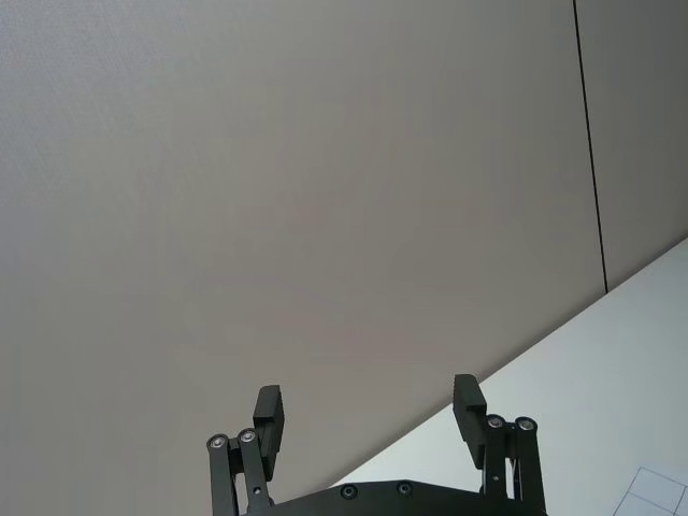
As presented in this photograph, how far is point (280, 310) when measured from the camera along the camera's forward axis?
0.34 meters

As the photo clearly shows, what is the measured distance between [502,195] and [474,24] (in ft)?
0.57

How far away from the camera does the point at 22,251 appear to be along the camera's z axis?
0.26 m

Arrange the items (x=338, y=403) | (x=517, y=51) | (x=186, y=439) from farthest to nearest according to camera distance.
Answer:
1. (x=517, y=51)
2. (x=338, y=403)
3. (x=186, y=439)

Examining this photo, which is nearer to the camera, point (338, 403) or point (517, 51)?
point (338, 403)

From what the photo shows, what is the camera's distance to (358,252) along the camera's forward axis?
37.3 cm

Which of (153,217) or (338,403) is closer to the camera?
(153,217)

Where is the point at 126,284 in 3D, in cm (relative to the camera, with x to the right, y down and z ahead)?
(-14.7, 1.7, 28.5)

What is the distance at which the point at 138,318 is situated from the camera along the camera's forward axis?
0.953 feet

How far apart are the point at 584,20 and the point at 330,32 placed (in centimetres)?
35.3

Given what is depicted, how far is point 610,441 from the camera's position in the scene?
1.075 feet

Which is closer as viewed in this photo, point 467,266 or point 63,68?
point 63,68

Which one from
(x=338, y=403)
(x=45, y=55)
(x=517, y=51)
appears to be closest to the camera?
(x=45, y=55)

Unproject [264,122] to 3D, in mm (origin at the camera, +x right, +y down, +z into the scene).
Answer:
(-58, -103, 316)

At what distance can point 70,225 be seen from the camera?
26.5cm

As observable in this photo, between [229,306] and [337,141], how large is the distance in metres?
0.16

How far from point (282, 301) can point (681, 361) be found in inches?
14.56

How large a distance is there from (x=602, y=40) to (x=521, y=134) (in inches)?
7.35

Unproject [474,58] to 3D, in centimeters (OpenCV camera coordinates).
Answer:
(12.9, -19.7, 41.2)

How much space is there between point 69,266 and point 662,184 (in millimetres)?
755

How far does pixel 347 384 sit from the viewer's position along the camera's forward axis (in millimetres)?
386

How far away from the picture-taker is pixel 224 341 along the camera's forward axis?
1.058ft

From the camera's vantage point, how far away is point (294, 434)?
0.36 m
